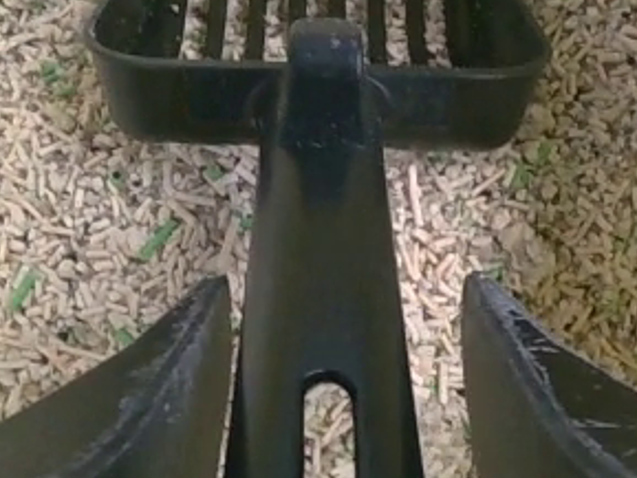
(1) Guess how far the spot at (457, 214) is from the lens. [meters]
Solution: 0.211 m.
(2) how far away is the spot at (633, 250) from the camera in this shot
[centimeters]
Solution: 21.3 cm.
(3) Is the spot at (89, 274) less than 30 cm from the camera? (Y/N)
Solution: Y.
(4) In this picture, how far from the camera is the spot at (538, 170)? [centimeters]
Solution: 21.5 cm.
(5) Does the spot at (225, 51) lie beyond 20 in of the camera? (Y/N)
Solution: N.
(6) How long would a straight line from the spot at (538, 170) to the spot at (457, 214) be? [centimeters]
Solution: 2.4 cm.
